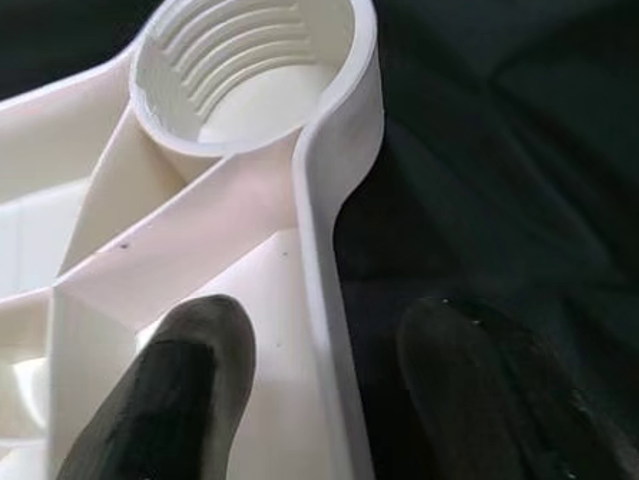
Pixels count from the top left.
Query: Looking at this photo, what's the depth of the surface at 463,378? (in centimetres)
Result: That's 7.5 centimetres.
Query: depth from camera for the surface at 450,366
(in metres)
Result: Looks like 0.079 metres.
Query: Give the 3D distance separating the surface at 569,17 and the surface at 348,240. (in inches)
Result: I get 3.0 inches.
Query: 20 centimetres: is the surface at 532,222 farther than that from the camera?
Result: No
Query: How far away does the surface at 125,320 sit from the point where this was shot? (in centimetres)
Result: Approximately 13.6 centimetres.
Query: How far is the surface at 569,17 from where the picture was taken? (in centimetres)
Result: It's 14.6 centimetres away.
